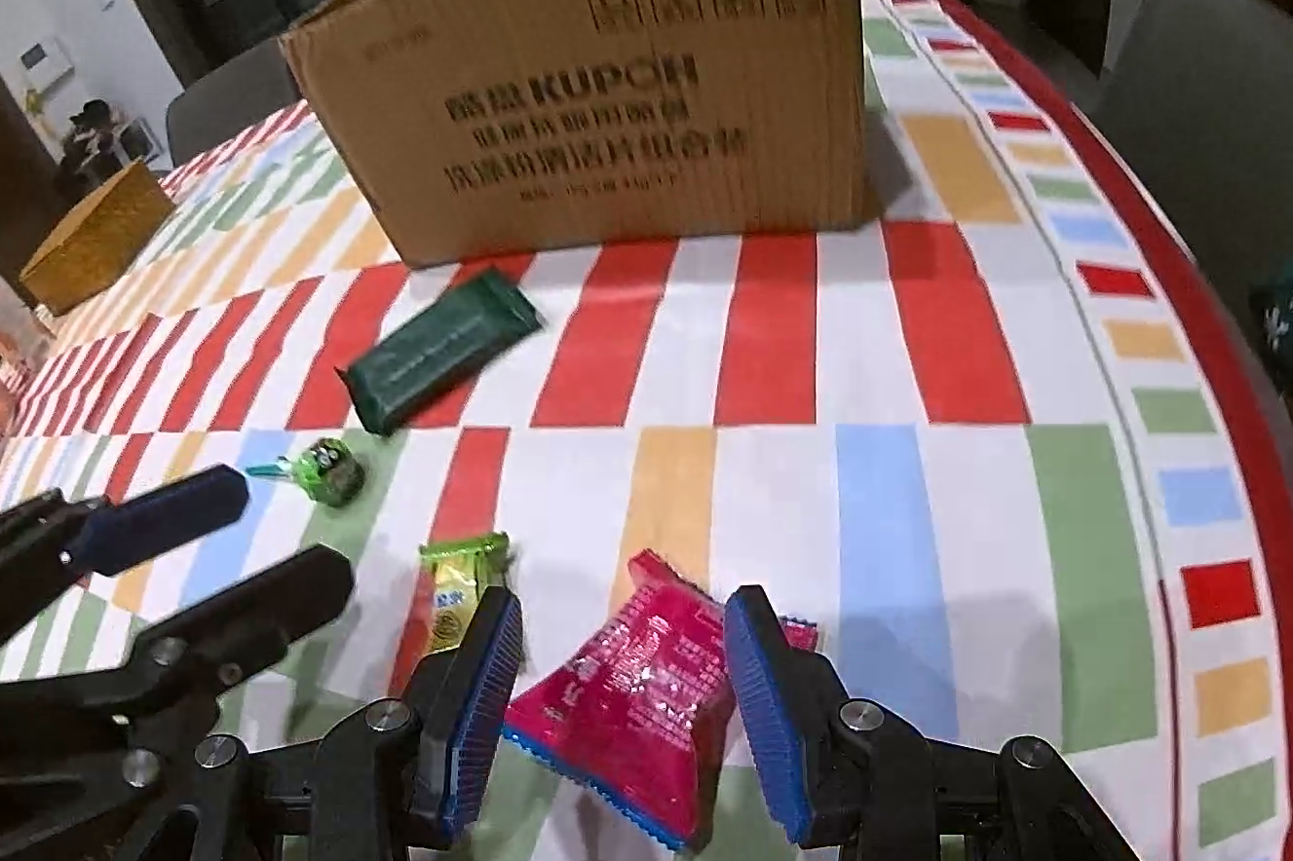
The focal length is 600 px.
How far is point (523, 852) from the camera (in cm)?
13.9
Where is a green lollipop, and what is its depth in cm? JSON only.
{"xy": [325, 470], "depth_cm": 21.0}
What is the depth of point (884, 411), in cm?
19.2
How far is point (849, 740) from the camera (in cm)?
7.2
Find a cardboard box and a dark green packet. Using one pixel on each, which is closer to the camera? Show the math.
Cardboard box: pixel (614, 91), depth ~ 19.9 cm
Dark green packet: pixel (439, 350), depth ~ 24.7 cm
Comparison: 19.9 < 24.7
Closer: cardboard box
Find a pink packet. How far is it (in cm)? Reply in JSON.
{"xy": [642, 693], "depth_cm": 13.6}
